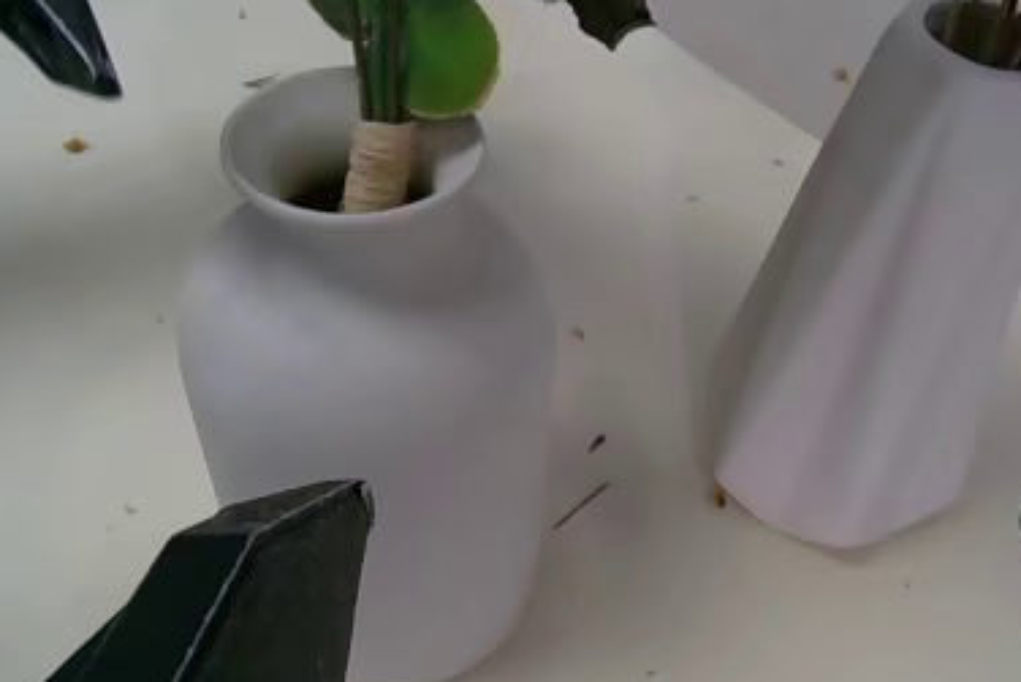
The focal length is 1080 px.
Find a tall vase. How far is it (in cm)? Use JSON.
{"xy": [376, 349], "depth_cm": 19.7}
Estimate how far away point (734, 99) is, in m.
0.479
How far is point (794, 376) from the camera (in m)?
0.288
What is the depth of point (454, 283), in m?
0.202
